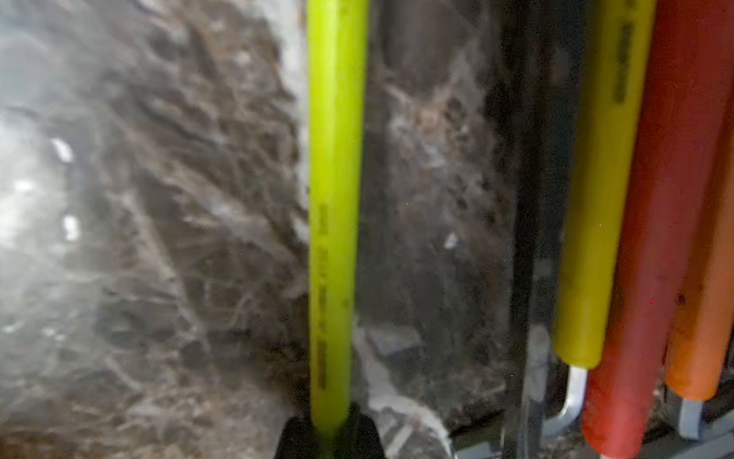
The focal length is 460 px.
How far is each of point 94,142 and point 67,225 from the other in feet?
0.043

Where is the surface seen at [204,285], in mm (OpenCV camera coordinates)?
(-28, 9, 76)

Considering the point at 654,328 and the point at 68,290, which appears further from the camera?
the point at 654,328

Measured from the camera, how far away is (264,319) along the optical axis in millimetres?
85

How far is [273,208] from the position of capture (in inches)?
2.85

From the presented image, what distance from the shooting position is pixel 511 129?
80 mm

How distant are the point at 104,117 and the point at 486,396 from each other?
10.4 centimetres

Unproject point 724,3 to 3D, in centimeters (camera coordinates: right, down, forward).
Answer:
(5.0, -3.0, 6.6)

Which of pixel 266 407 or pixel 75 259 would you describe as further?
pixel 266 407

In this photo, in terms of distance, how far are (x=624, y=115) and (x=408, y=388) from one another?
69mm

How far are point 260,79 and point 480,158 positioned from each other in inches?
1.59

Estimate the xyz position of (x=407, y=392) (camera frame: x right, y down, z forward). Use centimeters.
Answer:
(0.8, 3.4, 11.0)

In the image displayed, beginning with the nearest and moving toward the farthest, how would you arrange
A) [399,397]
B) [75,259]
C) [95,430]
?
[75,259] → [95,430] → [399,397]

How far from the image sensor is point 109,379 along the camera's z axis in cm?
8.0

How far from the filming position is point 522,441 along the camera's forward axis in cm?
11.2

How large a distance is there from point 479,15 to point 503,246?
4.4 centimetres

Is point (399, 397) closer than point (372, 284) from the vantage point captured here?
No

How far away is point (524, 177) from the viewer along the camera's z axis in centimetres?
7.8

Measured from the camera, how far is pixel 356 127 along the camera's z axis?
61 mm

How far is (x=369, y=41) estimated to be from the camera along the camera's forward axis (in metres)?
0.063

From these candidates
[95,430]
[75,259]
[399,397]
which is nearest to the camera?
[75,259]

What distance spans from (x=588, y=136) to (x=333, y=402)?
0.197 ft

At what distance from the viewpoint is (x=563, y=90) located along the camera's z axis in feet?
0.218
